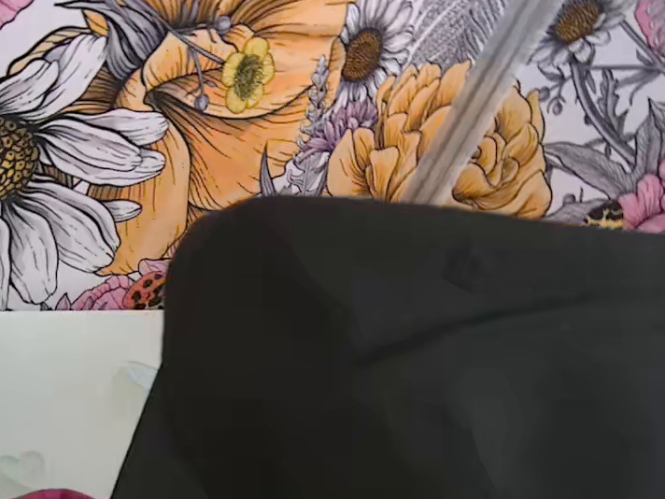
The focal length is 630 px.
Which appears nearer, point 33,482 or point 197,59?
point 33,482

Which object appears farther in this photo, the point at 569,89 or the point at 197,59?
the point at 569,89

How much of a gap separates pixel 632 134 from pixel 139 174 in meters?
0.530

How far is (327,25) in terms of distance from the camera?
649mm

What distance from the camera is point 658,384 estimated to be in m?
0.146

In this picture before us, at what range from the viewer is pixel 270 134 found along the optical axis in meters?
0.672

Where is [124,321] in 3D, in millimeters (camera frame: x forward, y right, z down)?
(621, -214, 71)

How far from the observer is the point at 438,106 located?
0.836m

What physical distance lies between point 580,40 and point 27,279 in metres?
0.653

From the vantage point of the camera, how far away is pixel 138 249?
2.080 ft

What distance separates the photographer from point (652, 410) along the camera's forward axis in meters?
0.144

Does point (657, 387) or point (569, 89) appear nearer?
point (657, 387)

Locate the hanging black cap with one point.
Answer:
(416, 460)

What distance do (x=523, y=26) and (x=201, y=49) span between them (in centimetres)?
43.3

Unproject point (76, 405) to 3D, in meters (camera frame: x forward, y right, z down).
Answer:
(0.492, -0.214, 0.121)

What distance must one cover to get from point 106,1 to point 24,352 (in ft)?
0.893

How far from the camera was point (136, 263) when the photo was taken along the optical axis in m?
0.644

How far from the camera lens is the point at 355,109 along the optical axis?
0.737 m
